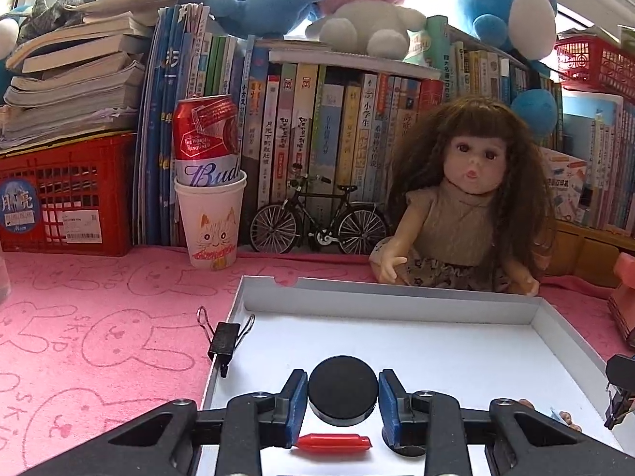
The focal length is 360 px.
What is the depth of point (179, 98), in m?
0.329
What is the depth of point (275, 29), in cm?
36.3
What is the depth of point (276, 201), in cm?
43.0
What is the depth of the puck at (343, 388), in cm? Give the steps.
Actual size: about 3.1 cm
Edge pixels: (343, 355), (343, 425)
Apparent size = 425 - 355 = 70 px
Distance from the camera = focal length * actual size / apparent size = 360 * 3.1 / 70 = 15.9 cm
